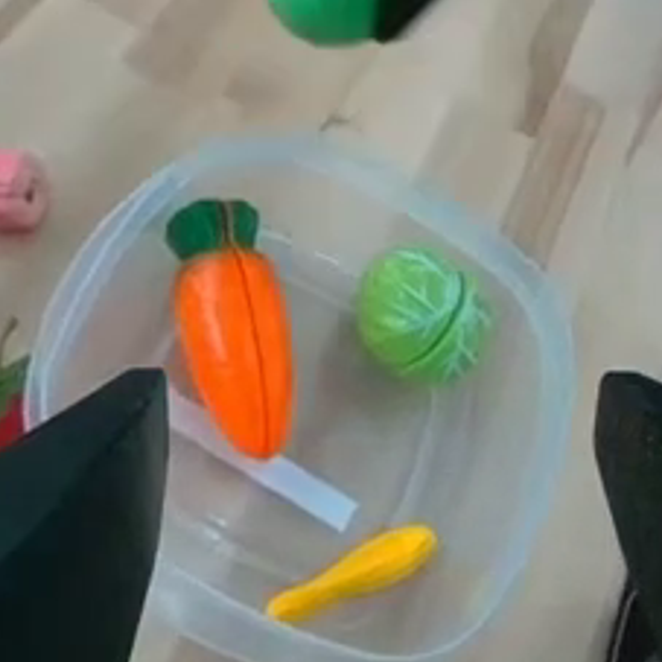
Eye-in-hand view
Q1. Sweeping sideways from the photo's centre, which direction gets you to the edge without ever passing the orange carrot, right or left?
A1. Right.

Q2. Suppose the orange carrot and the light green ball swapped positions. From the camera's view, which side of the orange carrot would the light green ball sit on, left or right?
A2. Left.

